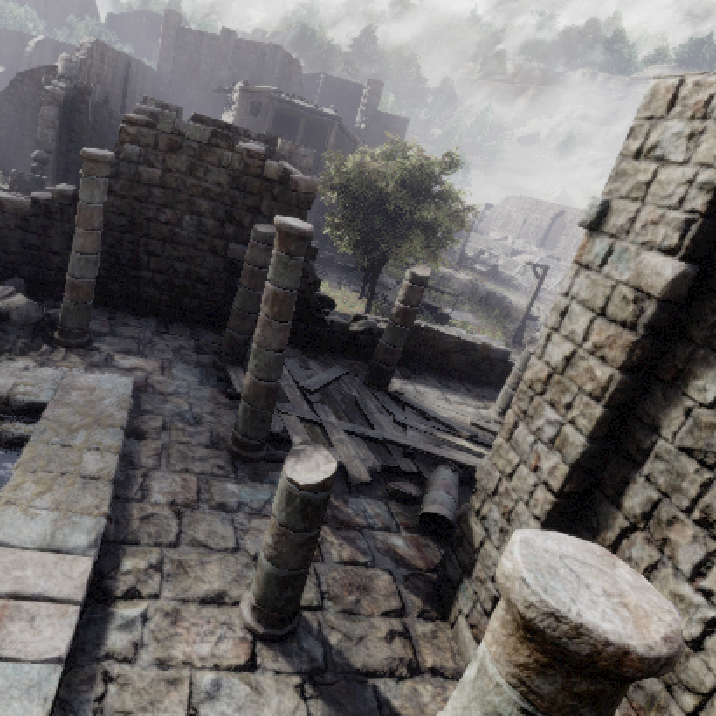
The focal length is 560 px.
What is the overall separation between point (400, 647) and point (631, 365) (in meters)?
4.13

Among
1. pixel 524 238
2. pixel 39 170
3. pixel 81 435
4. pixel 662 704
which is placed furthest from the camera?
pixel 524 238

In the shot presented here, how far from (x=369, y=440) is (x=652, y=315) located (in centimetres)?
656

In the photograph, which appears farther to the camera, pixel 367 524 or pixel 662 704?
pixel 367 524

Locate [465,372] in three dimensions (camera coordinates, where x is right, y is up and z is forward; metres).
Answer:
(3.08, -0.45, 17.23)

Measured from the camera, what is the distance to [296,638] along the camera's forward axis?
249 inches

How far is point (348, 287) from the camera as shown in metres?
34.5

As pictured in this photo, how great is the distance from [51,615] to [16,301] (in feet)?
25.9

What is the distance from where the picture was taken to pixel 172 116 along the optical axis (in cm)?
1241

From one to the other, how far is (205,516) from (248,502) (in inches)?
31.5

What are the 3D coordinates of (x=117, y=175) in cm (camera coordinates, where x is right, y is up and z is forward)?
(-570, 431, 1258)

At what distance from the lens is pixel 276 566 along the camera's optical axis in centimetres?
590

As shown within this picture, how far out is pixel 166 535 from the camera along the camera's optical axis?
7.03 metres

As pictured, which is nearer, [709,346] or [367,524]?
[709,346]

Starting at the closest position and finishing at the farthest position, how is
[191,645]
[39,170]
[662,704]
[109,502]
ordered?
[662,704], [191,645], [109,502], [39,170]

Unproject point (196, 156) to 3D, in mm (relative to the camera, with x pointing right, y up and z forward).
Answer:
(-3890, 4795, 12918)

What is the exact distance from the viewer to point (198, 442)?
9.25m

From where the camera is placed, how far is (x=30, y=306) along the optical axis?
1082 centimetres

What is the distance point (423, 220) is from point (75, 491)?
21.6 meters

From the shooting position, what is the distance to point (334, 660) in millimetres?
6245

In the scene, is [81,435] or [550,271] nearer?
[81,435]

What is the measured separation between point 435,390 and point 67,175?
71.9ft

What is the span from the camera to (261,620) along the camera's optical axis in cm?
615
